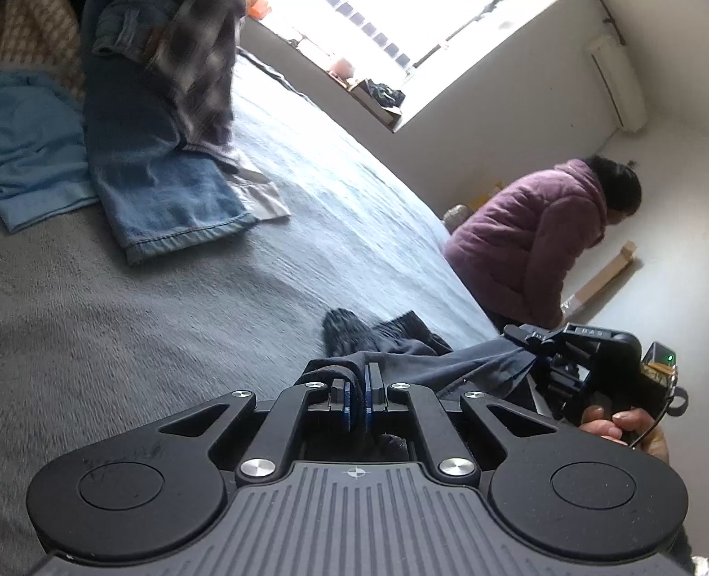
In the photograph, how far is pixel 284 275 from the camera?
0.276 meters

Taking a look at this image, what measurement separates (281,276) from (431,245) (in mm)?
629

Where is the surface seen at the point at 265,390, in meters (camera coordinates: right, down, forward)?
(-0.051, 0.058, 0.180)

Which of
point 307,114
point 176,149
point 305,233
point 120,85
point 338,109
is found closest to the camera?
point 120,85

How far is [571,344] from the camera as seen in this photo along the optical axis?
0.884 ft

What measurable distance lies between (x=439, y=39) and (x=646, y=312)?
240.6 centimetres

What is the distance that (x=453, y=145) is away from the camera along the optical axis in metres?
1.896

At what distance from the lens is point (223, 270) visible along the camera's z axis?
0.736ft

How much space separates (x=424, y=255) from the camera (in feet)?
2.267

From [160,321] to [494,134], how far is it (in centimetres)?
221.0

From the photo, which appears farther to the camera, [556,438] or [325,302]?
[325,302]

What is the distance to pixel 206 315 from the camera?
0.185m

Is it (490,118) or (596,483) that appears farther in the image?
(490,118)

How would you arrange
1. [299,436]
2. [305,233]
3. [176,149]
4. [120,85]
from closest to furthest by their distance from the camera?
1. [299,436]
2. [120,85]
3. [176,149]
4. [305,233]

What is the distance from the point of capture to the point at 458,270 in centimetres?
92.5

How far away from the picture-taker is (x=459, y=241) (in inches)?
37.79

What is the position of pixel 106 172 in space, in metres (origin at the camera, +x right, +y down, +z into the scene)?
(-0.174, -0.081, 0.178)

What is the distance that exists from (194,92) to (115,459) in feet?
1.047

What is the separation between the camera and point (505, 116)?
5.868 ft

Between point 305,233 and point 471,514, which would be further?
point 305,233

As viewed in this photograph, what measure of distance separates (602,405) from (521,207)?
0.754 meters

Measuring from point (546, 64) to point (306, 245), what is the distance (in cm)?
227.6

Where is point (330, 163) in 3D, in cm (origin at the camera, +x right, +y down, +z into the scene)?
(-4.7, -24.7, 63.6)
